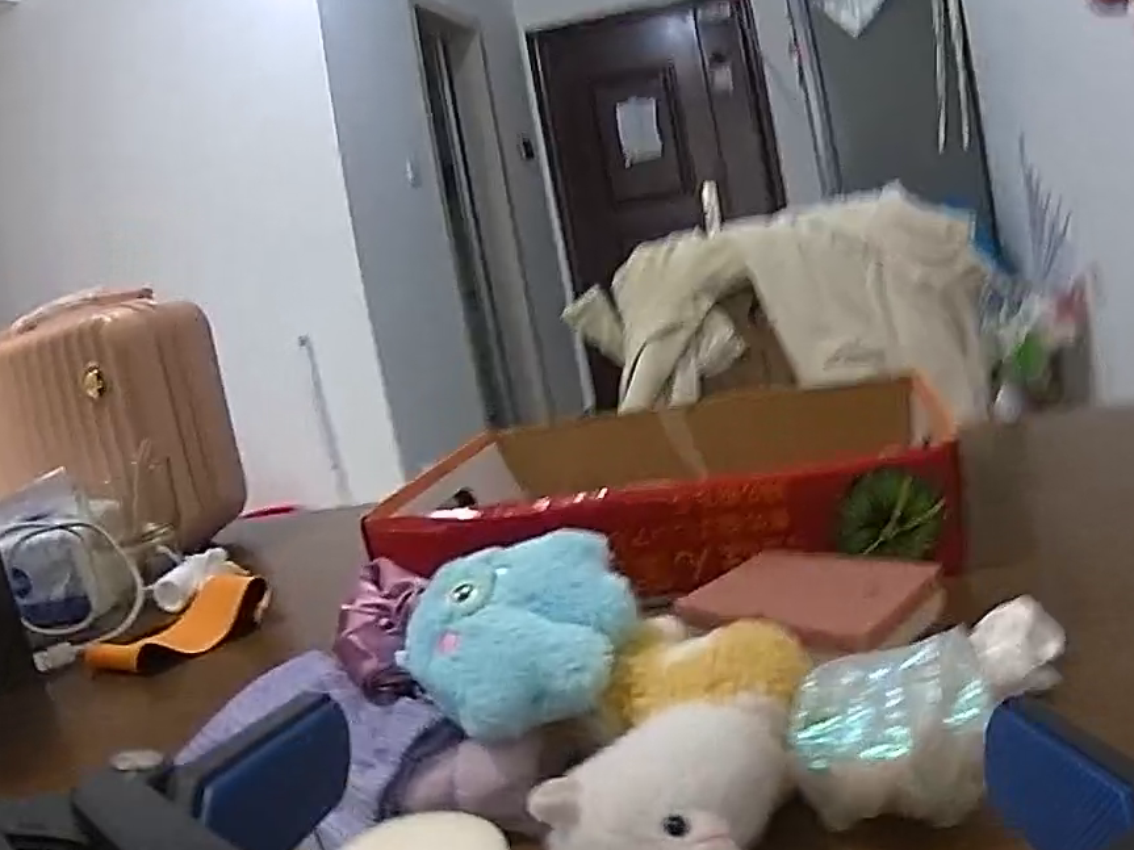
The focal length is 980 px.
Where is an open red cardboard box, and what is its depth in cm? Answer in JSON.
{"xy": [708, 524], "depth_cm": 48.9}
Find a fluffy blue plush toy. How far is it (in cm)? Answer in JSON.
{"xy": [524, 629], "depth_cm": 33.1}
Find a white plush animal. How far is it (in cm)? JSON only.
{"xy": [669, 820], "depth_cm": 26.4}
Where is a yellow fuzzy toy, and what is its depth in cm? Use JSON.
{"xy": [715, 669], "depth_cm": 30.9}
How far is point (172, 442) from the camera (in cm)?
74.9
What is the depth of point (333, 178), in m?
2.79
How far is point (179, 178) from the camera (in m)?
2.86
